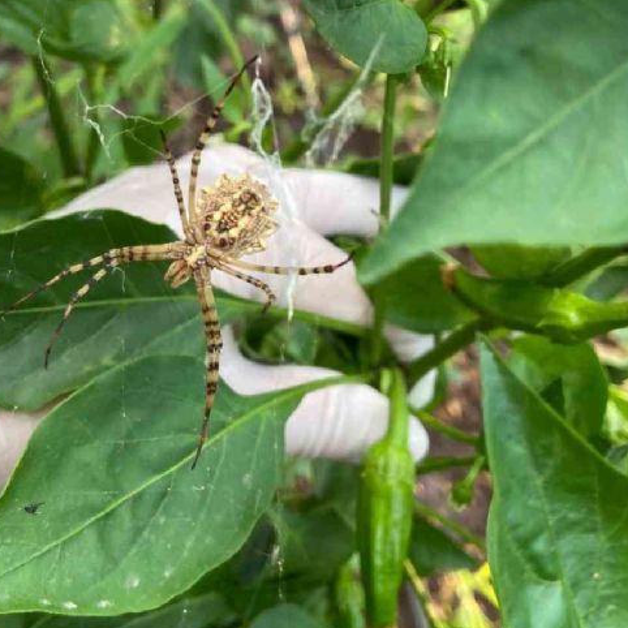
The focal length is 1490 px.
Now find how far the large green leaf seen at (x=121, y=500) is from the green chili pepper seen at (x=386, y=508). 3.0 in.
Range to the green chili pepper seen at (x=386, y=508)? 13.9 in.
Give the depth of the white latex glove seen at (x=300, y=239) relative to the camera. 17.7 in.
